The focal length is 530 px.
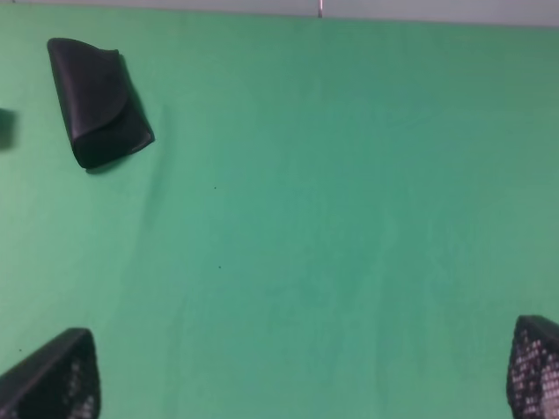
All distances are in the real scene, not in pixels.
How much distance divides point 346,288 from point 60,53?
0.371 m

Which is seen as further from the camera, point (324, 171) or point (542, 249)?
point (324, 171)

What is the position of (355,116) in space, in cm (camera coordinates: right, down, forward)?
(7.6, -9.3, 53.6)

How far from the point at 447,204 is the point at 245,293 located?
0.192 meters

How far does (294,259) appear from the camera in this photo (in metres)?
0.436

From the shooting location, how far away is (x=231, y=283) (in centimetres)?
42.4

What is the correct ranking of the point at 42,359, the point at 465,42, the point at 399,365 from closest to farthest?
the point at 42,359, the point at 399,365, the point at 465,42

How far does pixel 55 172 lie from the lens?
1.642ft

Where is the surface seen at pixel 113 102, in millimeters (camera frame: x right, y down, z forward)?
(-158, -102, 515)

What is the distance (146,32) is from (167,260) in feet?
1.048

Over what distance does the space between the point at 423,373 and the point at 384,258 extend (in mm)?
96

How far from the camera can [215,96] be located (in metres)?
0.559

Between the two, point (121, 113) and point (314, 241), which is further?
point (121, 113)

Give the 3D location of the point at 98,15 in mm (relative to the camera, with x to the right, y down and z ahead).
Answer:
(-217, -233, 651)

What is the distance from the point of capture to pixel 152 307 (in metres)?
0.413

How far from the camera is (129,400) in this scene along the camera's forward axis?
370 millimetres

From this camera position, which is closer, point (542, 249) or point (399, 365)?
point (399, 365)

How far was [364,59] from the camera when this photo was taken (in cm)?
59.1

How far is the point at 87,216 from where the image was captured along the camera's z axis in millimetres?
469

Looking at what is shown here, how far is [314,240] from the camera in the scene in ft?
1.464

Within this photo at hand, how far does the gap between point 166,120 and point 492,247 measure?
32.6cm

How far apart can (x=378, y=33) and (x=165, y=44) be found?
0.801ft

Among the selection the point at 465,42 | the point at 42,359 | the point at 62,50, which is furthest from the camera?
the point at 465,42
